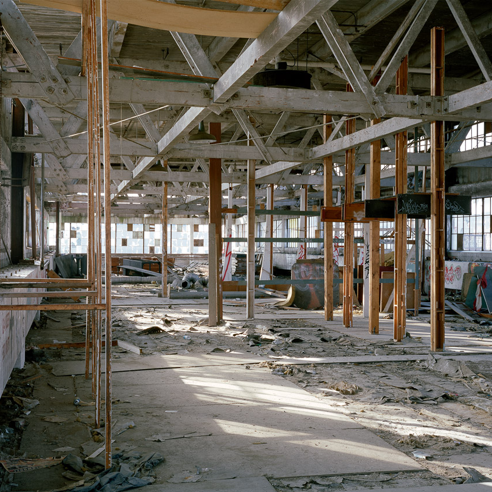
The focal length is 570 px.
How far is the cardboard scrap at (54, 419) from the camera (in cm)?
608.2
